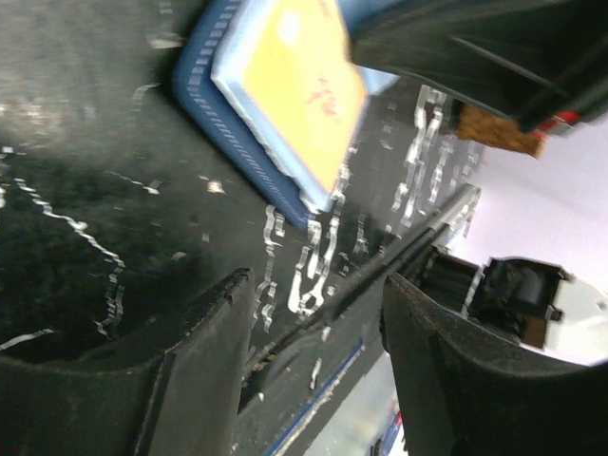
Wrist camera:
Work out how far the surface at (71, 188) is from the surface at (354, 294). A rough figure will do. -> 10 inches.
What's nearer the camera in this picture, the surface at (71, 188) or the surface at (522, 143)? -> The surface at (71, 188).
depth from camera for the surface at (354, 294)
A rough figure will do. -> 12 inches.
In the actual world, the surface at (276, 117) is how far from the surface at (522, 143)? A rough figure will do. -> 12 inches.
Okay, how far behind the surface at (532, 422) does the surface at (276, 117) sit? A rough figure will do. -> 3 inches.
